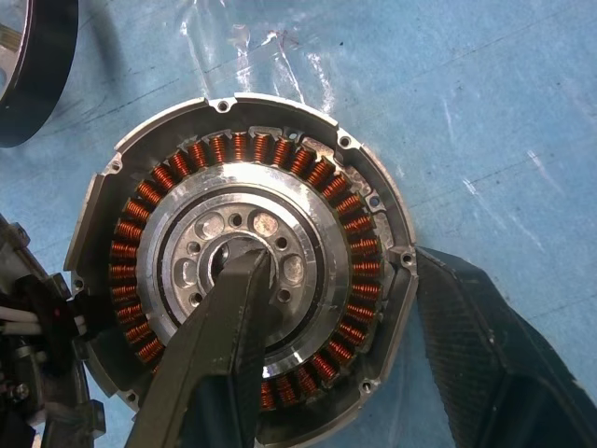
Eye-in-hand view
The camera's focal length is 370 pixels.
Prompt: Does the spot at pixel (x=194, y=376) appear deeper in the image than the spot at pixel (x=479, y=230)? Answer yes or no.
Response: no

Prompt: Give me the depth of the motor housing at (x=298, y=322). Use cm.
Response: 10.6 cm

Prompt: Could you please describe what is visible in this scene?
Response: An opened electric motor with a ring of orange-brown coils lies on a scuffed blue surface. Two dark gripper fingers reach in from the bottom, one of them over the motor. Part of a black, rounded object is at the top left, and some dark mechanical parts are at the left edge.

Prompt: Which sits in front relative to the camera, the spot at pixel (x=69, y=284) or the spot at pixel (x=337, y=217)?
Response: the spot at pixel (x=337, y=217)

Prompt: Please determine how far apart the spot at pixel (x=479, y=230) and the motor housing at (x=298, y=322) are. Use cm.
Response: 6.5 cm

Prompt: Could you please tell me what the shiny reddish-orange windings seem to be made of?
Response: Copper wire

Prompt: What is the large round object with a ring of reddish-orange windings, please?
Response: An opened electric motor

